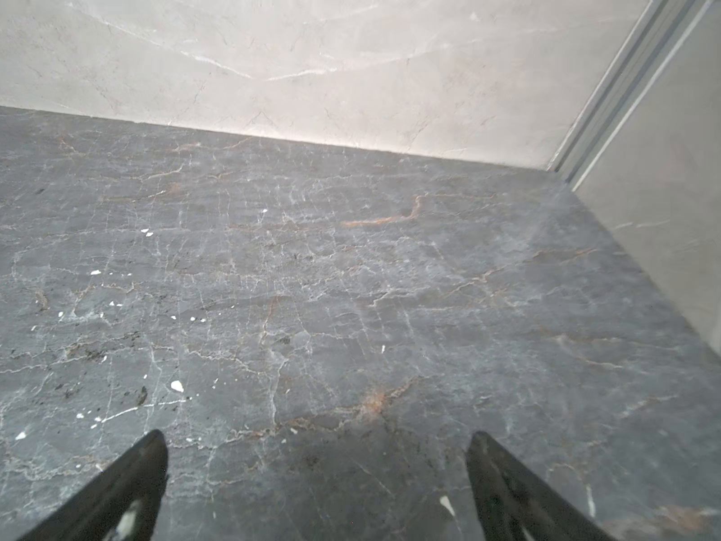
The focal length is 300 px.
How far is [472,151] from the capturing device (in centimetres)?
48.1

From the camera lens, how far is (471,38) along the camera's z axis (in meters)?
0.39

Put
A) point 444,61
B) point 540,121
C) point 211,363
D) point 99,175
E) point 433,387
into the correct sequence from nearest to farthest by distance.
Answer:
point 211,363
point 433,387
point 99,175
point 444,61
point 540,121

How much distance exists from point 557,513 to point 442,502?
0.360 ft

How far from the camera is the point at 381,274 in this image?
267 millimetres

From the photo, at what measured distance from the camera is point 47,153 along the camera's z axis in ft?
1.00

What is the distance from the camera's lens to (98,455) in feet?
0.46

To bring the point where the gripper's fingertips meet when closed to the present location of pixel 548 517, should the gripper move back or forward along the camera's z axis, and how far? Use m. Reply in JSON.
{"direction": "back", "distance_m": 0.019}

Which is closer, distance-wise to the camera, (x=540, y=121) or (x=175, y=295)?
(x=175, y=295)

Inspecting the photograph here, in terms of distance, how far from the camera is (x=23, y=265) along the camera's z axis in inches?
8.05

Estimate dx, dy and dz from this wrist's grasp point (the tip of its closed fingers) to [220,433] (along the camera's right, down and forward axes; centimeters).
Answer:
(-6.5, 3.5, 6.7)

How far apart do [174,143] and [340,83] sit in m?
0.23

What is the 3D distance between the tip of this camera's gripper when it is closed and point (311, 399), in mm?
95

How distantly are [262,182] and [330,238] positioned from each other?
115 millimetres

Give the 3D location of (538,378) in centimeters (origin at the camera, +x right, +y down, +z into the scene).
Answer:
(12.0, 7.0, 22.6)

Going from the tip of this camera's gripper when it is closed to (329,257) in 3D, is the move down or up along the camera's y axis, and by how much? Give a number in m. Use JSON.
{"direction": "up", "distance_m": 0.062}

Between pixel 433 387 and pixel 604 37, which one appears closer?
pixel 433 387

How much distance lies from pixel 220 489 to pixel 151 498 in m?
0.08

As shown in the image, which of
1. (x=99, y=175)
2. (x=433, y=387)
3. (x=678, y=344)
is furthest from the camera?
(x=99, y=175)

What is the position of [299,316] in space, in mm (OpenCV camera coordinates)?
(-47, 33, 222)

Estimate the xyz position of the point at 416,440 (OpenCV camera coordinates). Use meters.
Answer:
(0.031, 0.093, 0.180)

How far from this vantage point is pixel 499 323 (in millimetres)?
253

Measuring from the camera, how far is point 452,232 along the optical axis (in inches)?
12.88

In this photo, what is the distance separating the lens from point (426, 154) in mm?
478

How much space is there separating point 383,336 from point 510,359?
9.2 centimetres

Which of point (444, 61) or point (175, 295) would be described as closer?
point (175, 295)

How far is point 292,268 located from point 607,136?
0.46 meters
